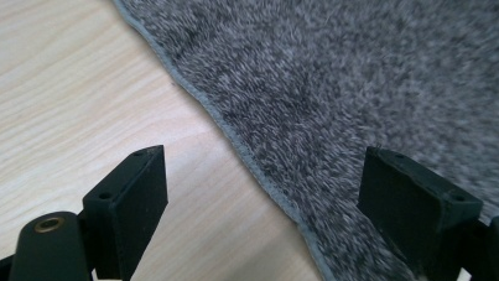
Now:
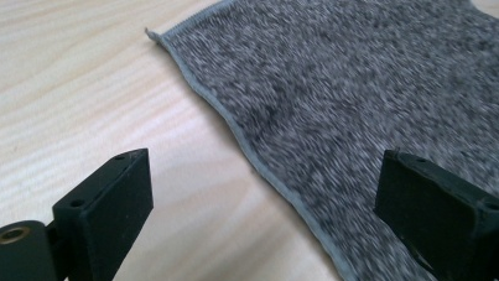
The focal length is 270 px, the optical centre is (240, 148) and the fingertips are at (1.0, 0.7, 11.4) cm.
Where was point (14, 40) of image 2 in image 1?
[15, 28]
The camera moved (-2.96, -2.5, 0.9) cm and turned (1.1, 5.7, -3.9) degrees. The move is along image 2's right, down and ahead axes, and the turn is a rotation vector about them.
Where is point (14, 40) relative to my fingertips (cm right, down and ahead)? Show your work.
In image 1: (15, 28)
Lens distortion: small
Without the rotation = (15, 28) rotated by (-1.1, -5.7, 3.9) degrees = (-23, 6)
Shift in x = -23 - 14 = -37 px
Pixels from centre = -23 - 240 = -263 px
Depth = (focal length × move right - pixels from centre × move ahead) / shift = (270 × (-2.96) - (-263) × 0.9) / (-37) = (-799.2 - (-236.7)) / (-37) = -562.5 / (-37) = 15.2 cm
Right of the camera ≈ -12.9 cm
Down from the camera ≈ -6.2 cm
Offset = (right, down, depth) - fingertips = (-12.9, -6.2, 15.2) - (1.0, 0.7, 11.4) = (-13.9, -6.9, 3.8) cm
Is that point where the fingertips would close? no
